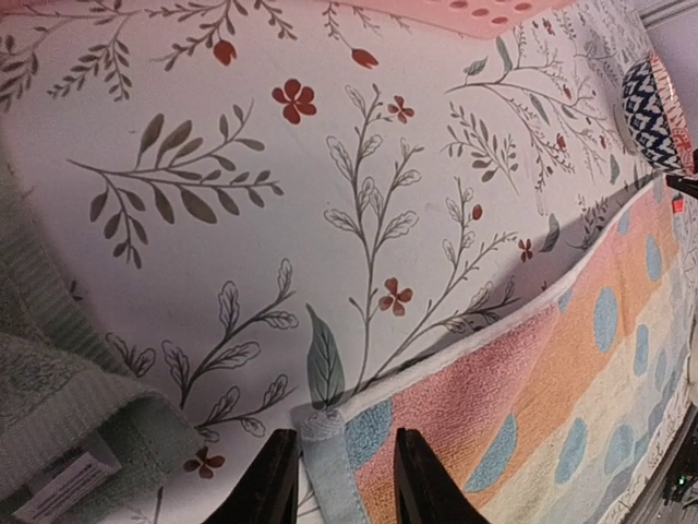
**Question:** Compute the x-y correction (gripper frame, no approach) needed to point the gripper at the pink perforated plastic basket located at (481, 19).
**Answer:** 0.06 m to the right and 0.13 m up

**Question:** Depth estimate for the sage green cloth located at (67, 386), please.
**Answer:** 0.07 m

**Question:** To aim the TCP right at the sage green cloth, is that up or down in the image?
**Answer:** Up

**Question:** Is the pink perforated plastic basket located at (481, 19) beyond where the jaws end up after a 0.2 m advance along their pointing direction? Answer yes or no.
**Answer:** No

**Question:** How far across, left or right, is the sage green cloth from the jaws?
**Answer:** 0.07 m to the left

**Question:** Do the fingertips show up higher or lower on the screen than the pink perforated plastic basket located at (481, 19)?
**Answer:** Lower

